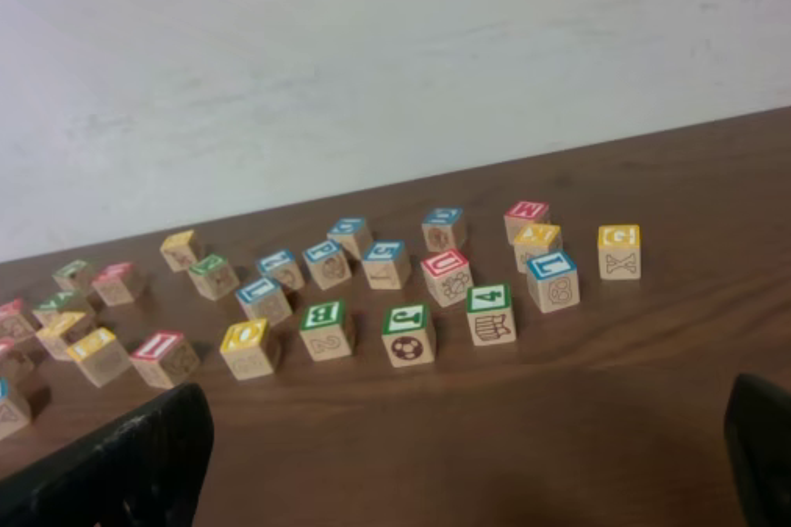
**If a tracker's offset is estimated x minus true x (rightward positive), and it put the estimate on the block at 407,333 when the truth was the wooden cube at 163,360, is the offset negative or positive?**
Positive.

**Which direction, left or right in the image, do you nudge the wooden cube at 163,360 to move it nearer the block at 407,333?**
Right.

